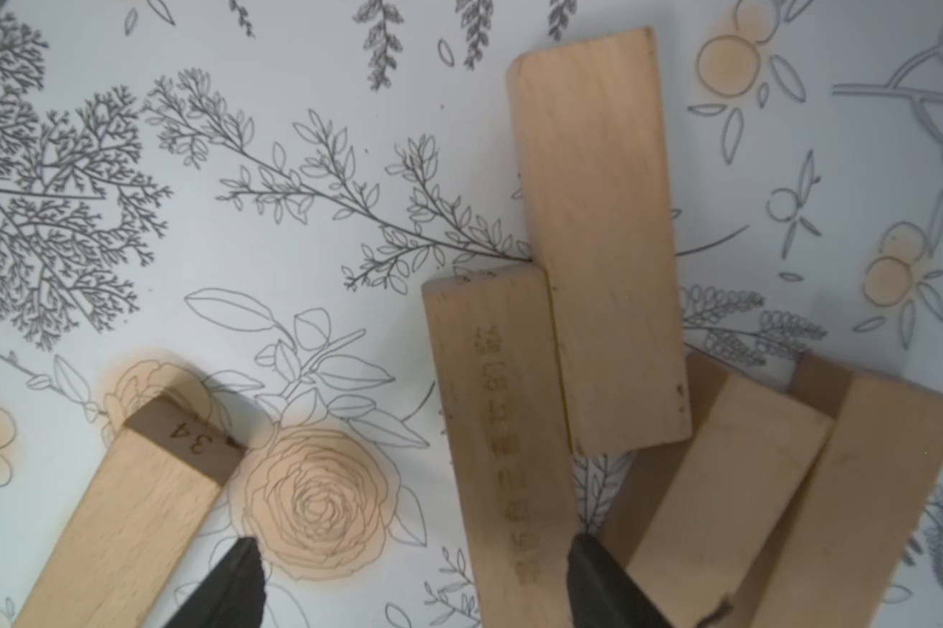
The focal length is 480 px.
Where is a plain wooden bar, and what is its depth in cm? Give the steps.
Pixel: (170, 461)
Edges: (60, 536), (159, 593)
Size in pixels = √((159 - 60)² + (593 - 536)²) = 114 px
Physical size ≈ 2.5 cm
Depth = focal length · physical size / size in pixels = 480 · 2.5 / 114 = 10.5 cm
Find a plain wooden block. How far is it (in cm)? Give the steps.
Pixel: (585, 89)
Edges: (533, 251), (672, 235)
Size in pixels = √((672 - 533)² + (251 - 235)²) = 140 px
Physical size ≈ 2.7 cm
Depth = focal length · physical size / size in pixels = 480 · 2.7 / 140 = 9.3 cm
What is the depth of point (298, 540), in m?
0.122
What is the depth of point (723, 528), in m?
0.107
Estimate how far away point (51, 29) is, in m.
0.104
